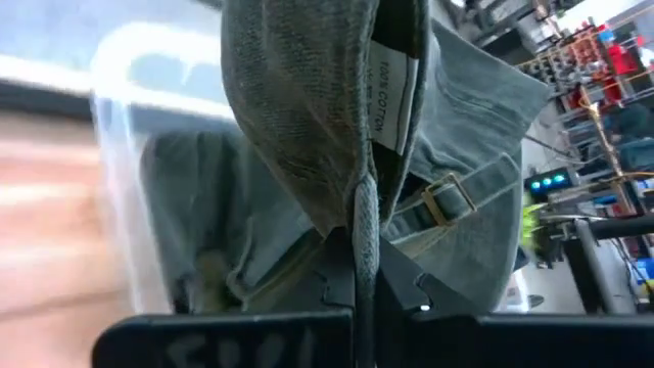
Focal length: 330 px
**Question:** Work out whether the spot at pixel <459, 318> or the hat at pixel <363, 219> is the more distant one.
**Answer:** the hat at pixel <363, 219>

